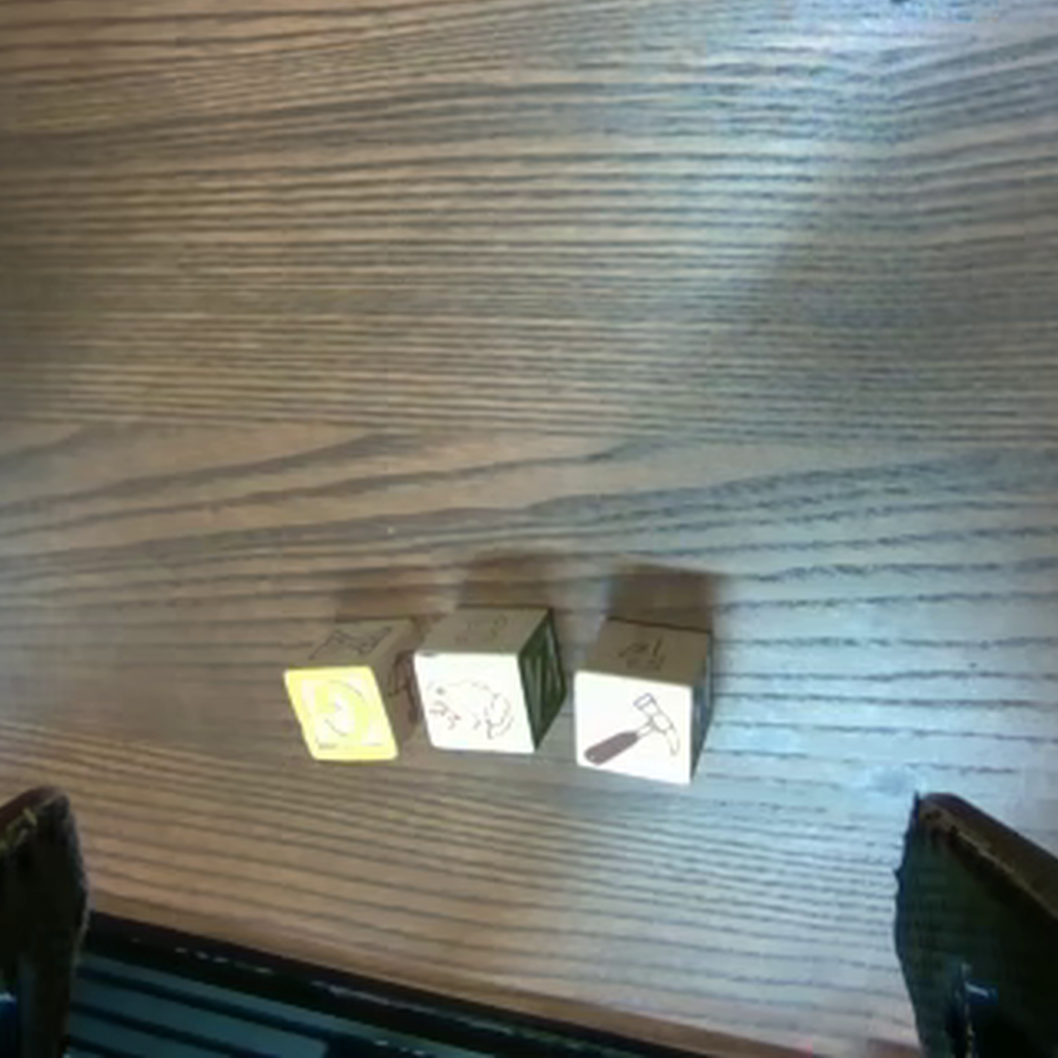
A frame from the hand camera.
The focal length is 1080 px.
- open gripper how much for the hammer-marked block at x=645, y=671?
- approximately 0.033 m
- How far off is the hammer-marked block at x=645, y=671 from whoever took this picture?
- approximately 0.273 m
